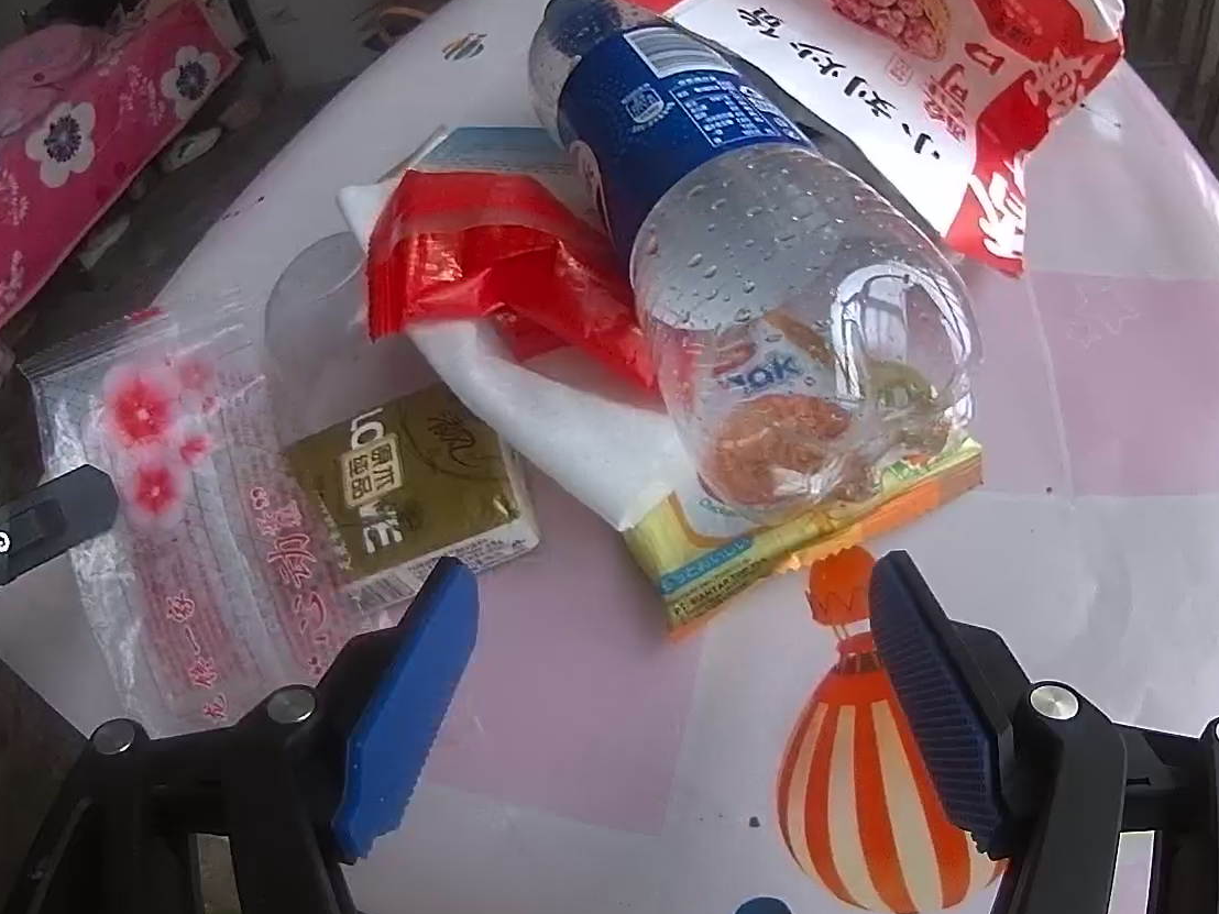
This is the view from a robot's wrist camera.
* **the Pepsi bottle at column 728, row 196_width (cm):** 6
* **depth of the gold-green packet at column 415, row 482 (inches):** 7
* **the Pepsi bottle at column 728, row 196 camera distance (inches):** 5
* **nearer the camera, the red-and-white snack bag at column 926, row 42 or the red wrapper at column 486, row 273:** red wrapper
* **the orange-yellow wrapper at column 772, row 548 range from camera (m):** 0.16
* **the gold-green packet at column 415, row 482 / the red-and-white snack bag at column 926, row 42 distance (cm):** 27
